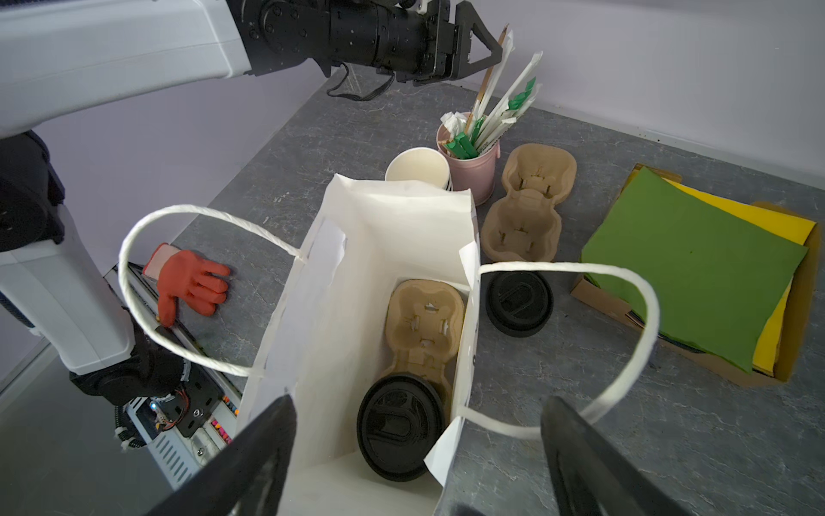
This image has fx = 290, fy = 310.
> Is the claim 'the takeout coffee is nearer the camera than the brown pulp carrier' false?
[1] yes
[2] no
2
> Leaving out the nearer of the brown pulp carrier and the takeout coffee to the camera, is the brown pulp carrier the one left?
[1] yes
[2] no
1
